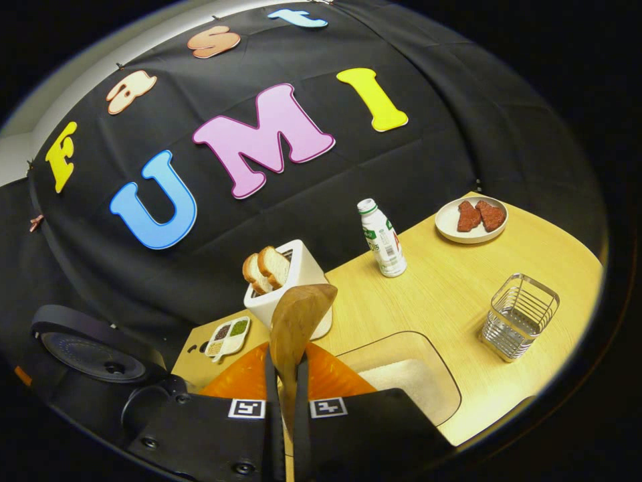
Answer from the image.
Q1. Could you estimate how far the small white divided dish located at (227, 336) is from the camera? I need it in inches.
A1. Estimated at 20.3 inches.

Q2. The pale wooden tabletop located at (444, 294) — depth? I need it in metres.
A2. Its depth is about 0.369 metres.

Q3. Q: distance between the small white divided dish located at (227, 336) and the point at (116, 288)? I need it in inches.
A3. approx 20.4 inches

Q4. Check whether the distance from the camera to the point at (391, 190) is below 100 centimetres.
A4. Yes.

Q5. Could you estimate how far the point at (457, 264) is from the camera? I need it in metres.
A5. I'd say 0.414 metres.

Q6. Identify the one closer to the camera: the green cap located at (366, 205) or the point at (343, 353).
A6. That would be the point at (343, 353).

